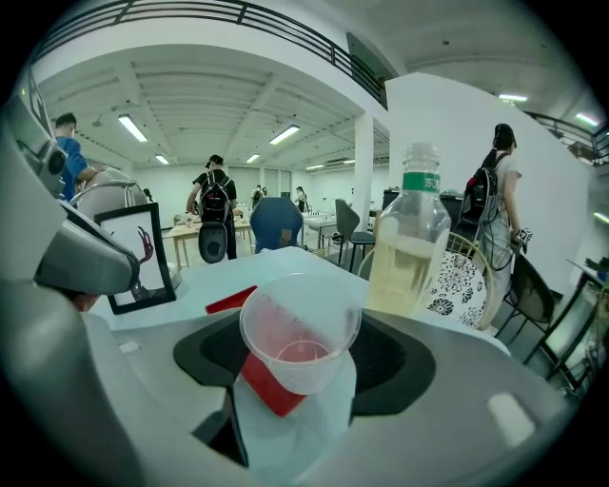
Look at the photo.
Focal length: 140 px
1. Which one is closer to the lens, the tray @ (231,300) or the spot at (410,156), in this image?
Pretty sure it's the spot at (410,156).
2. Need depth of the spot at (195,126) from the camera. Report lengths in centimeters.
It's about 227.7 centimeters away.
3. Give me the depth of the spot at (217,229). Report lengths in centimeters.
That's 133.0 centimeters.
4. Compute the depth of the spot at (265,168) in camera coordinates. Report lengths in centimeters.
Maybe 499.6 centimeters.
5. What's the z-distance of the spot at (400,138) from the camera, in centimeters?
It's roughly 209.0 centimeters from the lens.
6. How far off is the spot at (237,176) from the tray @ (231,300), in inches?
Estimated: 236.4 inches.
